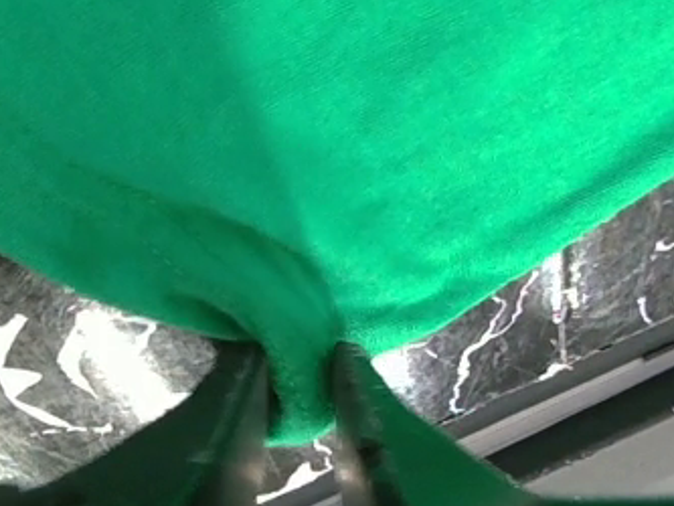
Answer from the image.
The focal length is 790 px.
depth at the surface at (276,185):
0.12 m
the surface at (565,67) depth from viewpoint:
0.13 m
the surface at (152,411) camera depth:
0.15 m
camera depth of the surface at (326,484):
0.19 m
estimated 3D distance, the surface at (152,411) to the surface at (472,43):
0.09 m
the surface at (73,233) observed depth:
0.12 m
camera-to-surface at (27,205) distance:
0.11 m
